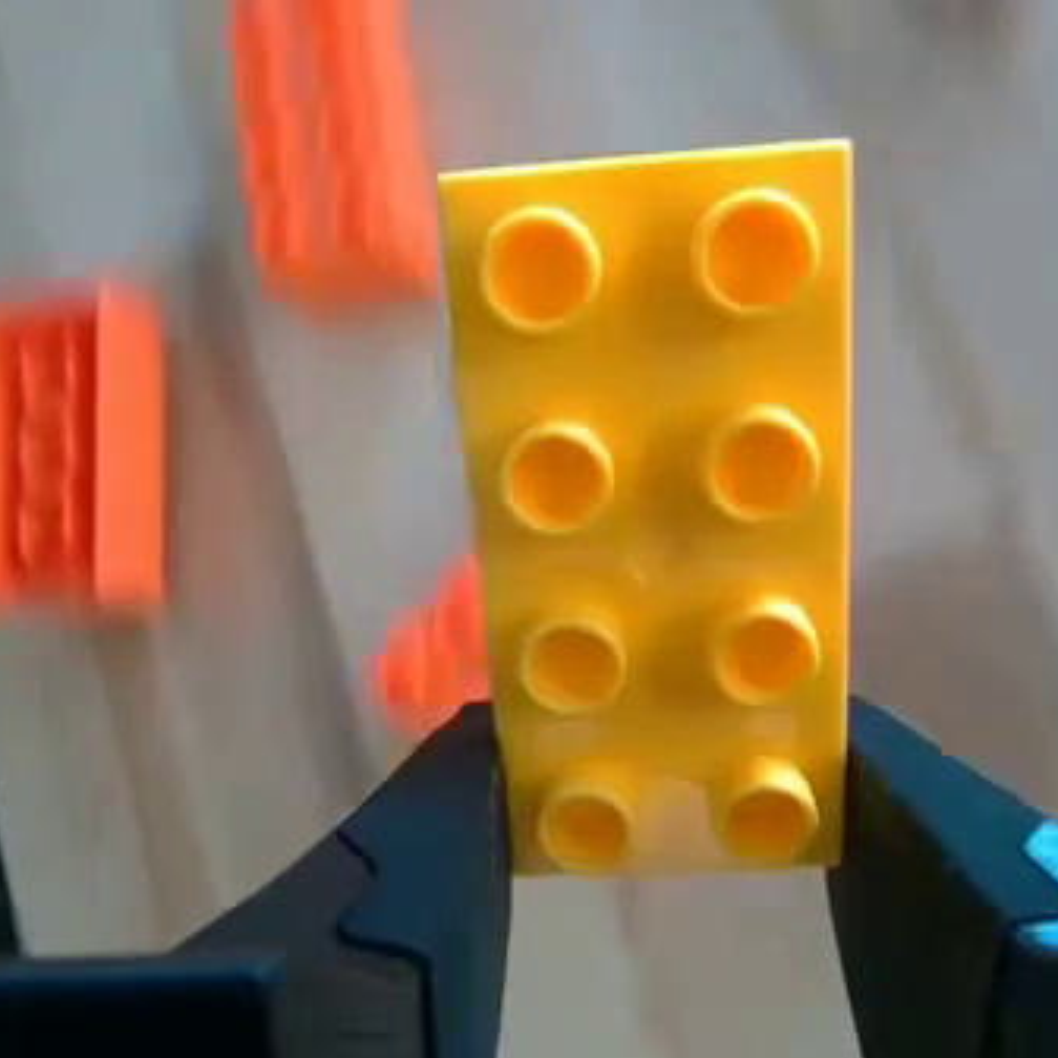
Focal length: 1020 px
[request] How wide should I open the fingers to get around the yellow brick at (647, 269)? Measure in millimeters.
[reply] 31 millimeters, roughly.
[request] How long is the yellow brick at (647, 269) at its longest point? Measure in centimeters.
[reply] Roughly 5.9 centimeters.
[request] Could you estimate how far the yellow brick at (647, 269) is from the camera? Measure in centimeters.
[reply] Close to 7.8 centimeters.
